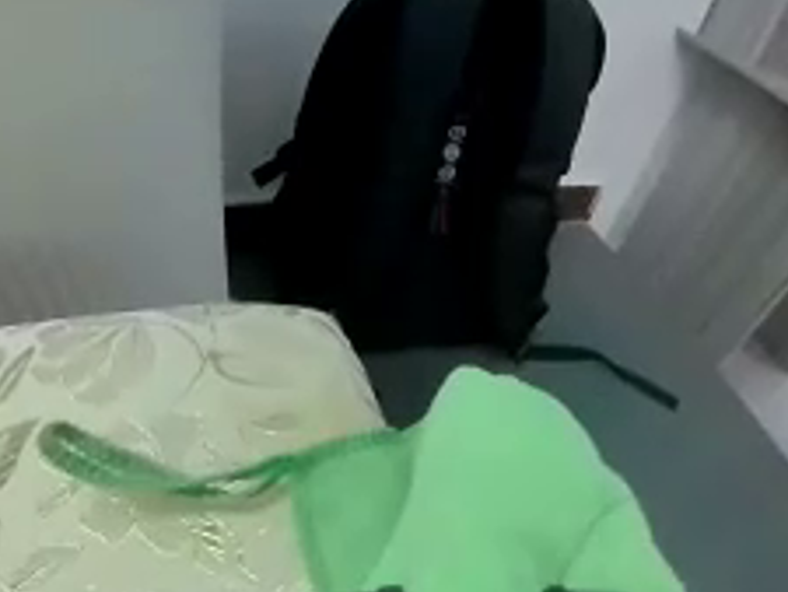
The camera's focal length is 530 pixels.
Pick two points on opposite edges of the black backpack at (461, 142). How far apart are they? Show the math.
Physical span ≈ 28.2 cm
Edge pixels: (303, 104), (565, 168)
Span in the image = √((565 − 303)² + (168 − 104)²) = 270 px
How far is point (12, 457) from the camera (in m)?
0.11
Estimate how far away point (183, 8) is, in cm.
20.9
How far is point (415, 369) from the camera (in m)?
0.70
